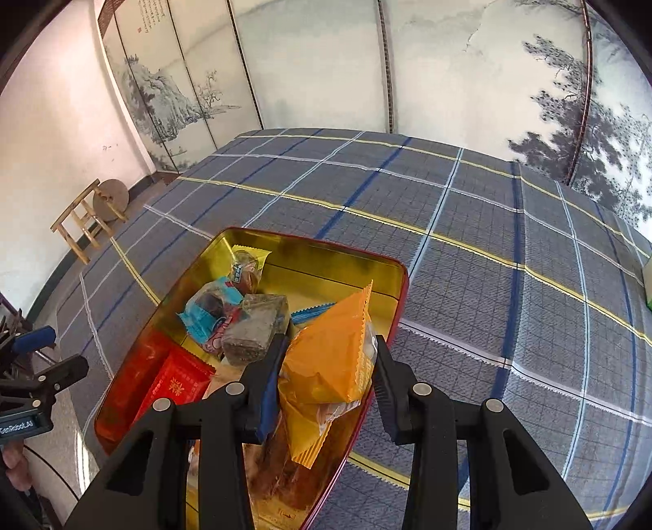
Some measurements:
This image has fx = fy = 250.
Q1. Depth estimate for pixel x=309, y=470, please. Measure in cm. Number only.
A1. 12

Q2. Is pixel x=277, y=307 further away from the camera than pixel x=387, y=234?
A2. no

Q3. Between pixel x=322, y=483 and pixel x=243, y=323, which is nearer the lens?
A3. pixel x=322, y=483

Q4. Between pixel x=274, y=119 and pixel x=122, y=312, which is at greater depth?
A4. pixel x=274, y=119

